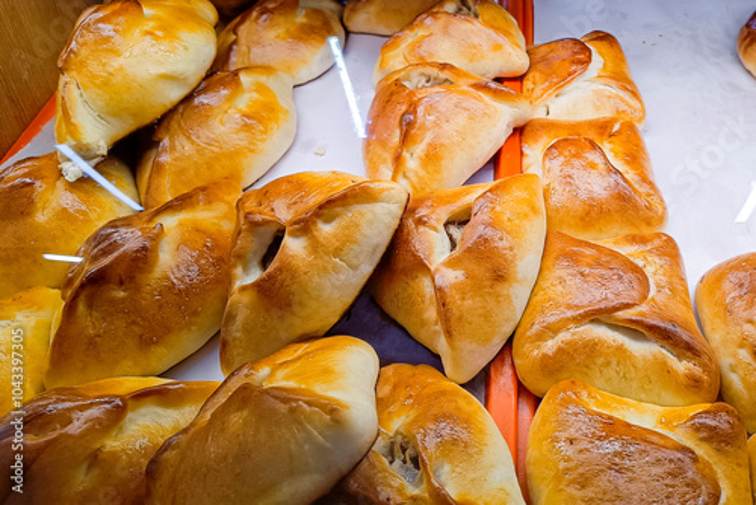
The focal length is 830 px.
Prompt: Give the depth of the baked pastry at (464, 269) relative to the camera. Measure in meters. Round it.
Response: 0.44

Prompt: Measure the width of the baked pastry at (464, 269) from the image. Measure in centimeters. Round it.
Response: 10

